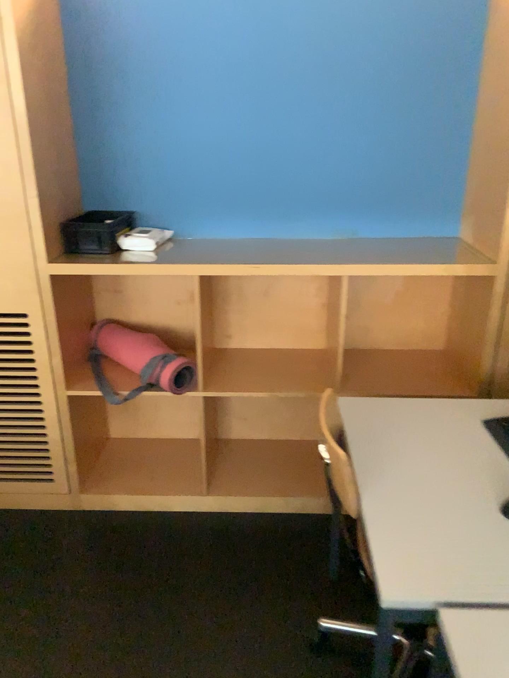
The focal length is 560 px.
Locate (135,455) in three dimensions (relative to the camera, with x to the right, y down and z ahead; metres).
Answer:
(-0.55, 0.57, 2.61)

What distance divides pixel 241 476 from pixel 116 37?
1857 mm

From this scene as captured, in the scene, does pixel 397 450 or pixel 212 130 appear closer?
pixel 397 450

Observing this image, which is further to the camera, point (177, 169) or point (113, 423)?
point (113, 423)

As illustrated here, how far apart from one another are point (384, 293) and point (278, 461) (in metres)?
0.90

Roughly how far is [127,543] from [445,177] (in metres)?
1.93

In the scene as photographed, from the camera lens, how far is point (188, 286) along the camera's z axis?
7.88ft

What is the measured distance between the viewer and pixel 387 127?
2.22m

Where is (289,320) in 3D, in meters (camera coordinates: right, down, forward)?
(0.16, -0.05, 2.53)

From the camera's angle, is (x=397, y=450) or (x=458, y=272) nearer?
(x=397, y=450)

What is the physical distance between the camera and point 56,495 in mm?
2381

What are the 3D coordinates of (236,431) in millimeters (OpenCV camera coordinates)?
(-85, 485, 2732)

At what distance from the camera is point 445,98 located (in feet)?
7.15

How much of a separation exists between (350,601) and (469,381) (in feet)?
3.09

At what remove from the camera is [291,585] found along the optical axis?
2008 mm

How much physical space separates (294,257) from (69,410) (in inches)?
44.1

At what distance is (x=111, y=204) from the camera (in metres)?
2.38

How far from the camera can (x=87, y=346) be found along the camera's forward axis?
2.38m

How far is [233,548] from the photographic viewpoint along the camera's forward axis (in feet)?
7.15

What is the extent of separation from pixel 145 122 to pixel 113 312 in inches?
32.6

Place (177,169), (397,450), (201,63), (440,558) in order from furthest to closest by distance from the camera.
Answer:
1. (177,169)
2. (201,63)
3. (397,450)
4. (440,558)

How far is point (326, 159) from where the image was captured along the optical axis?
2.28 m

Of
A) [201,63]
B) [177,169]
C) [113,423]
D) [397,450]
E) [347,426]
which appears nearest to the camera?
[397,450]
